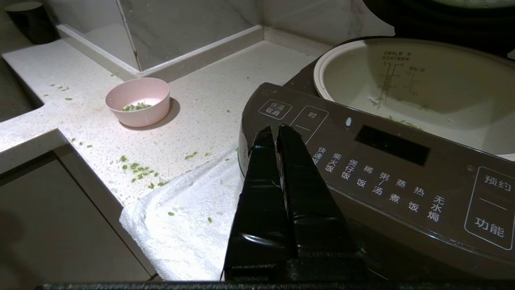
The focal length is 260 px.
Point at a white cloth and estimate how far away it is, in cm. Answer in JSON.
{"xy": [181, 241], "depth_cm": 32.3}
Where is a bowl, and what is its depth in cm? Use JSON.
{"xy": [145, 90], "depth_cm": 54.6}
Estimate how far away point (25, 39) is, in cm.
81.8
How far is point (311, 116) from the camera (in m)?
0.193
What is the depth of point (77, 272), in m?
0.714
